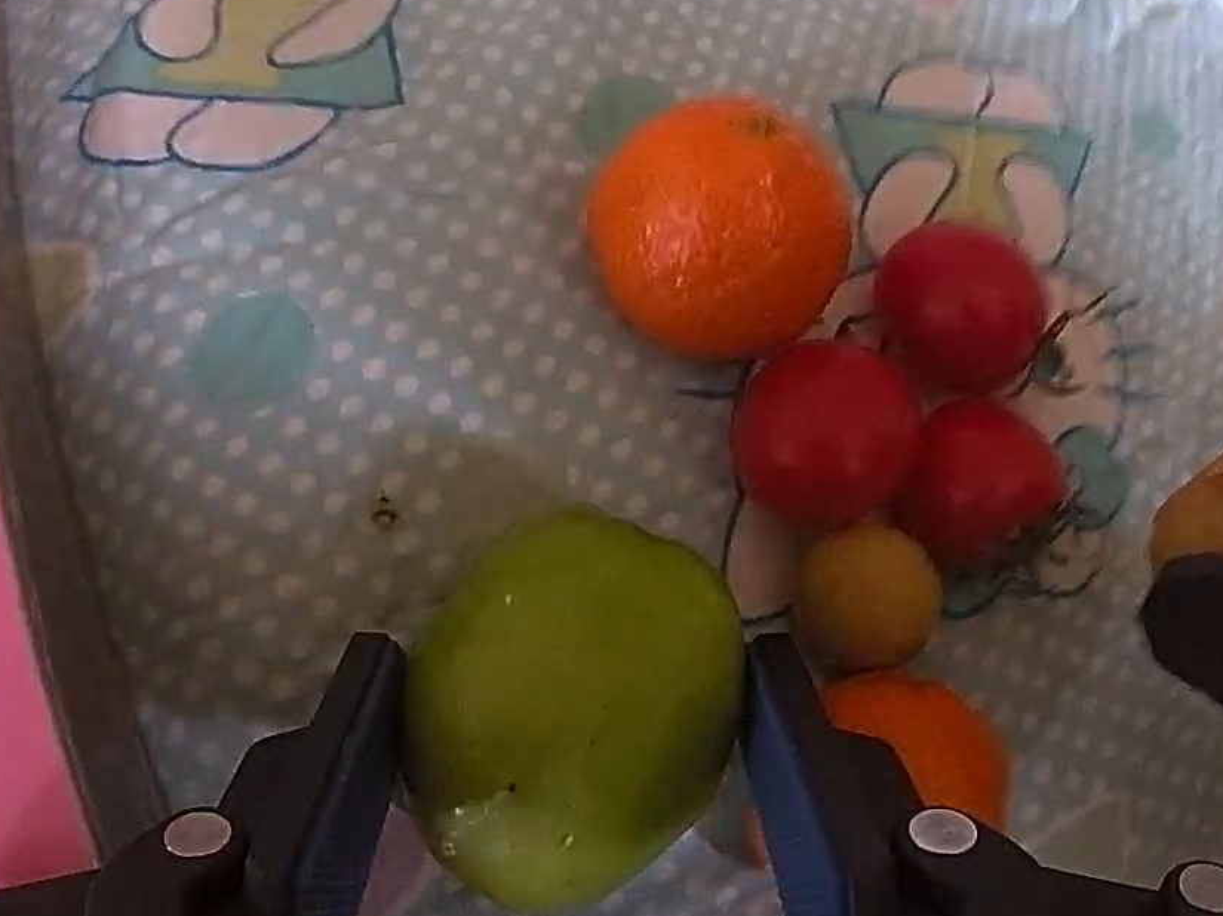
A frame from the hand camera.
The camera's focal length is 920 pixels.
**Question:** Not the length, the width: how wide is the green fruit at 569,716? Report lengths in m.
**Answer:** 0.041 m

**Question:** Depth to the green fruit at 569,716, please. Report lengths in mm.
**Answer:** 100 mm

